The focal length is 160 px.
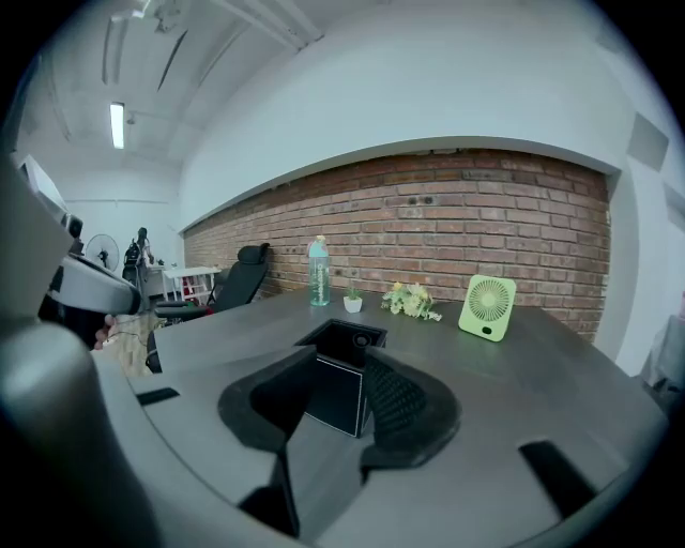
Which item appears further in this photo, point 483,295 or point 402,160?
point 402,160

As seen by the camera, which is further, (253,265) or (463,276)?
(253,265)

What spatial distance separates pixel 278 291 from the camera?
118.5 cm

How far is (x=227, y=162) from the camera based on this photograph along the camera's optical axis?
4.000 ft

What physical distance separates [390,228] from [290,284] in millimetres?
760

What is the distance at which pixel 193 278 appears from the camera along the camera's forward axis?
57.28 inches

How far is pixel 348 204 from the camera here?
840 millimetres

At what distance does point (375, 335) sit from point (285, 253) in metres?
1.04

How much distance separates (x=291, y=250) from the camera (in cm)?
107.9

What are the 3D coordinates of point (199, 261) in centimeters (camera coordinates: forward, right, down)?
(219.4, -239.6, -15.4)

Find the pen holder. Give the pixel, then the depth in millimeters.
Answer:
[333, 398], 156 millimeters

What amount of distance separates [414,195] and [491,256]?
0.44m

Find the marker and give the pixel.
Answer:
(363, 339)

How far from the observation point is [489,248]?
1.799 ft

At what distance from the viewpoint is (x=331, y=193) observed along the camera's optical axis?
881 mm

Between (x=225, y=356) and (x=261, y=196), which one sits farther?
(x=261, y=196)

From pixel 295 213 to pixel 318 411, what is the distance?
1.06m

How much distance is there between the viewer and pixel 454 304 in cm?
59.4

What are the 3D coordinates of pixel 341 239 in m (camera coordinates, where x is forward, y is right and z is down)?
(0.882, -0.004, -0.175)
